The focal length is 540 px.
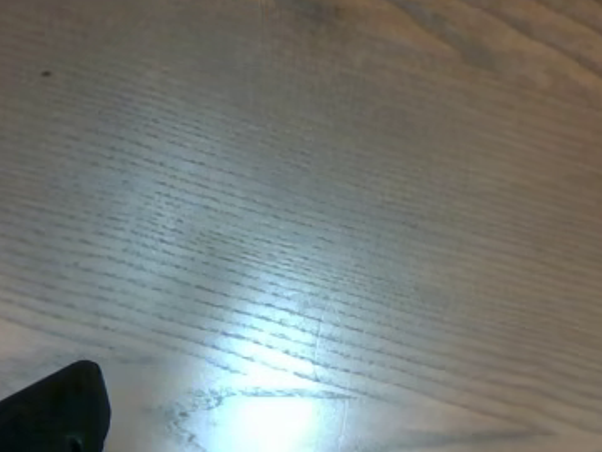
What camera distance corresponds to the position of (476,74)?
236 mm

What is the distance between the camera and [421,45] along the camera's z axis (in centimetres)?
23.2

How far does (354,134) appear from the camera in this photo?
24.7 cm

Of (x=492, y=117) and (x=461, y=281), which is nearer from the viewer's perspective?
(x=492, y=117)

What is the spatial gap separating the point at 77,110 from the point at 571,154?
0.228 metres

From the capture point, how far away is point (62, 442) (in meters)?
0.089

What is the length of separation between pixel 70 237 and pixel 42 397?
19.8 cm

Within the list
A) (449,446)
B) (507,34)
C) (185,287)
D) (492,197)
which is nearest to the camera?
(507,34)

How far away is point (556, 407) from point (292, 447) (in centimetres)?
15.1

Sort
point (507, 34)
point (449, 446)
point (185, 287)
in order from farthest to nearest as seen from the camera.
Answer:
point (449, 446) > point (185, 287) > point (507, 34)

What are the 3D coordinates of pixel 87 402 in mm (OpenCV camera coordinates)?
(-35, 29, 96)

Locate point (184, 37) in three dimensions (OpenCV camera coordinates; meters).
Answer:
(-0.049, -0.081, 0.236)

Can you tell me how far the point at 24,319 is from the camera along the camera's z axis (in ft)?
0.933

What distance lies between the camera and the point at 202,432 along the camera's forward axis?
306 millimetres

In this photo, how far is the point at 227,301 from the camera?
27.8cm

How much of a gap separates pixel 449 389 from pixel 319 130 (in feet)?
0.522

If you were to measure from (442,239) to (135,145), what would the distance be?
0.494ft

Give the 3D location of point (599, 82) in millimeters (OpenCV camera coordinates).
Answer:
(139, -67, 234)

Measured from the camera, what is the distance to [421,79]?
0.778 ft

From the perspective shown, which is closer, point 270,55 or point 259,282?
point 270,55

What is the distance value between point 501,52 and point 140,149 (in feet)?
0.552

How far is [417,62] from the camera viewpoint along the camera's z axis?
0.235 meters

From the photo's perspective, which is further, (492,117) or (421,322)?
(421,322)
